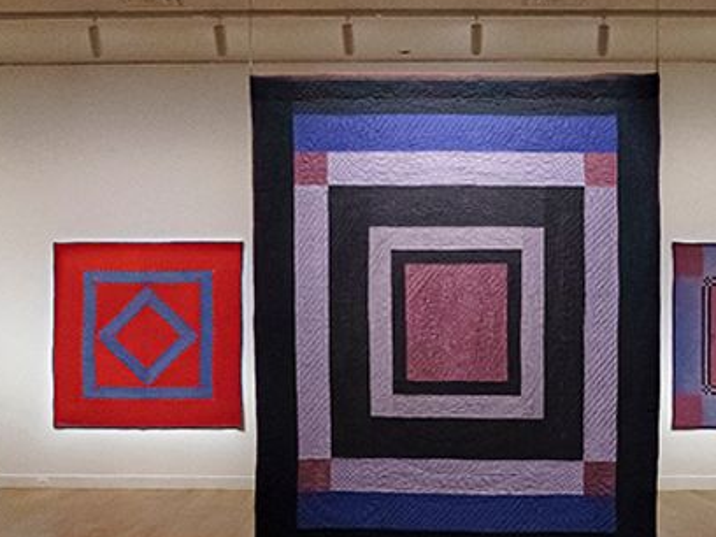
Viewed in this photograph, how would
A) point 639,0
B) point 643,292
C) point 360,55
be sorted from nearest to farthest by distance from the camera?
point 643,292 < point 639,0 < point 360,55

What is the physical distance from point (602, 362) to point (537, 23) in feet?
16.4

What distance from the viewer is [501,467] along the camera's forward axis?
10.9 feet

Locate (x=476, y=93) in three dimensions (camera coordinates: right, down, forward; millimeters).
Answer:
(321, -472, 3249)

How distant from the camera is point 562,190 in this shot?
3238 mm

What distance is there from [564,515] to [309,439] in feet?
2.39

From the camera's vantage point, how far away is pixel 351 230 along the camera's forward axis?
3.32 metres

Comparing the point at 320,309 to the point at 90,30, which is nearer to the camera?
the point at 320,309

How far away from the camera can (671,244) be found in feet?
28.0

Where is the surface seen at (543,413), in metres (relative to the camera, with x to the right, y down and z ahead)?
(0.51, 0.40, 3.29)

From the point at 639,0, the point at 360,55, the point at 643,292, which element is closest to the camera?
the point at 643,292

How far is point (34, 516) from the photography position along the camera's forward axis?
7675 millimetres

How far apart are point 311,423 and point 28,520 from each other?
4.72 m

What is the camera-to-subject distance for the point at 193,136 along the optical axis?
8.98m

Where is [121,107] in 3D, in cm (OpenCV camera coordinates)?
(-171, -117, 902)

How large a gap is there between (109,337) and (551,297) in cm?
618

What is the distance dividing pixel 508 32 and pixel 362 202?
5048 mm

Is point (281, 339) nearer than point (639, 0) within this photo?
Yes

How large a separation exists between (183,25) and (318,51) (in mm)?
1016

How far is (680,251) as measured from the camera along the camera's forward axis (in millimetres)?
8531

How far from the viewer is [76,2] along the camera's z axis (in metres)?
7.61

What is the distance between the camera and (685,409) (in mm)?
8438
